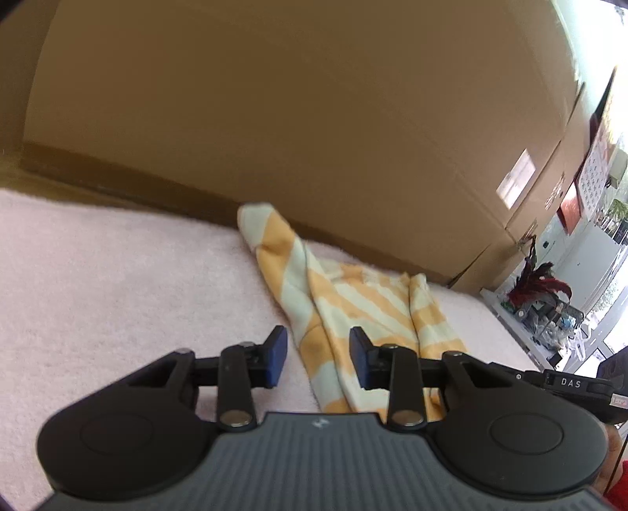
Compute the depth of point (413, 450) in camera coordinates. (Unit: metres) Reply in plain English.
It's 0.05 meters away.
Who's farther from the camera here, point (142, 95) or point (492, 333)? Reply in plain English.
Point (492, 333) is the more distant one.
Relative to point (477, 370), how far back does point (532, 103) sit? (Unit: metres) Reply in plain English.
Around 0.22 meters deeper.
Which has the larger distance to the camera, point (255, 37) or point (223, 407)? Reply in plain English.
Point (255, 37) is the more distant one.
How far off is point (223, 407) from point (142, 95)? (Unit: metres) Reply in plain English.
My estimate is 0.23 meters.
